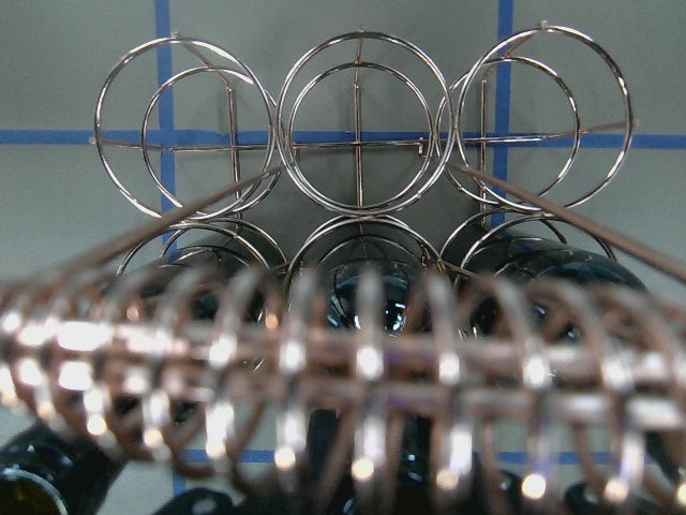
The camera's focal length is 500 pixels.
- camera range to pixel (60, 244): 358 millimeters
- camera range to pixel (204, 93): 344 millimeters
- camera range to pixel (174, 69): 344 millimeters
- camera range to pixel (150, 296): 192 millimeters
- camera range to pixel (192, 447): 369 millimeters
